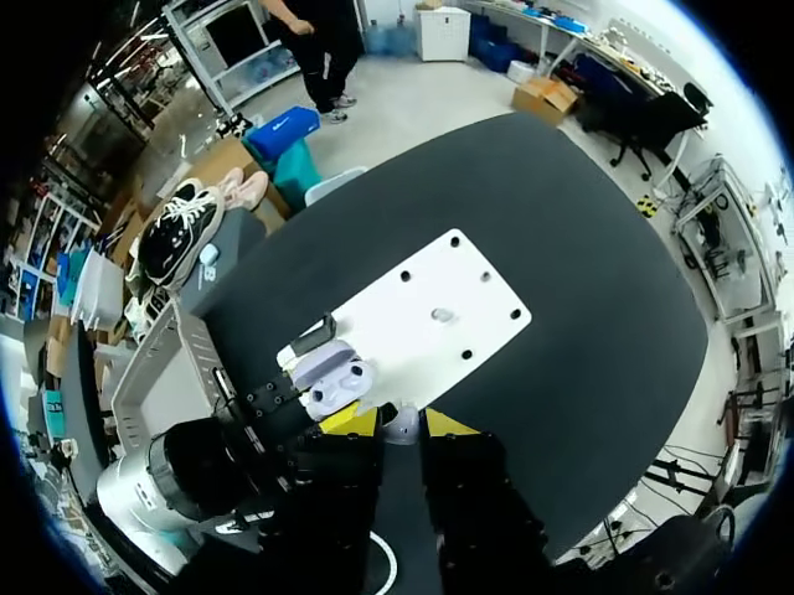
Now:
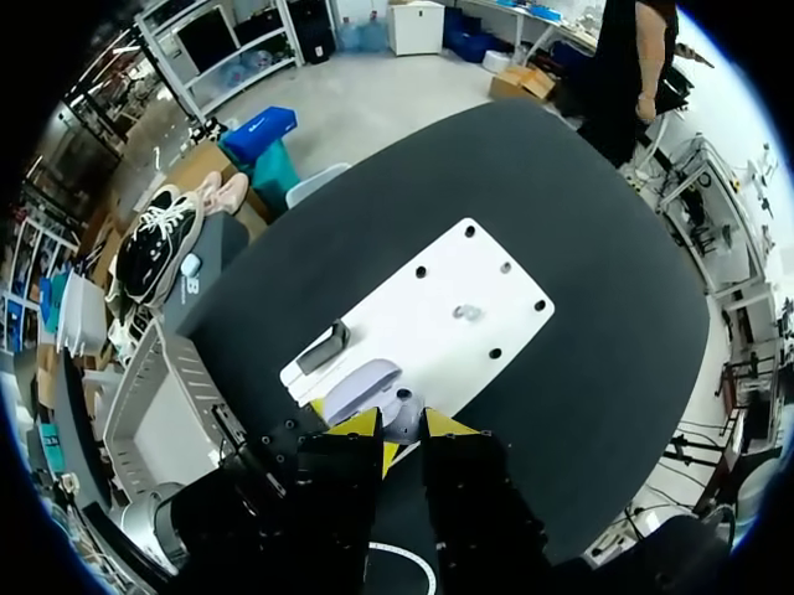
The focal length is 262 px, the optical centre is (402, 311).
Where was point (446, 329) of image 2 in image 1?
[422, 328]
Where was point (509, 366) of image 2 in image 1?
[479, 368]
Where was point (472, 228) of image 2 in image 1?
[456, 239]
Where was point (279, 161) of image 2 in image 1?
[301, 161]
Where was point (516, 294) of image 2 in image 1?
[493, 302]
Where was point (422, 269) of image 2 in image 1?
[406, 273]
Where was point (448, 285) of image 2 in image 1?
[429, 289]
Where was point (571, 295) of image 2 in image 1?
[551, 307]
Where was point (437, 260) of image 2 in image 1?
[421, 266]
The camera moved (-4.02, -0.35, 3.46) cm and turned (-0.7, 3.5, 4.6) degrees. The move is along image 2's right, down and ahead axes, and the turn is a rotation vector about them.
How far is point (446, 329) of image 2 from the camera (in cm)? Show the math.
In image 1: (422, 328)
Lens distortion: small
With the camera's turn undone = (422, 328) rotated by (0.7, -3.5, -4.6) degrees = (407, 324)
Shift in x = 407 − 446 = -39 px
Pixels from centre = 407 − 402 = 5 px
Depth = (focal length × move right − pixels from centre × move ahead) ÷ shift = (262 × (-4.02) − 5 × 3.46) ÷ (-39) = (-1053.24 − 17.3) ÷ (-39) = -1070.54 ÷ (-39) = 27.4 cm
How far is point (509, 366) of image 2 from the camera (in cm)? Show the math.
In image 1: (479, 368)
Lens distortion: too large to triangulate
Depth by eye ≈ 27.3 cm
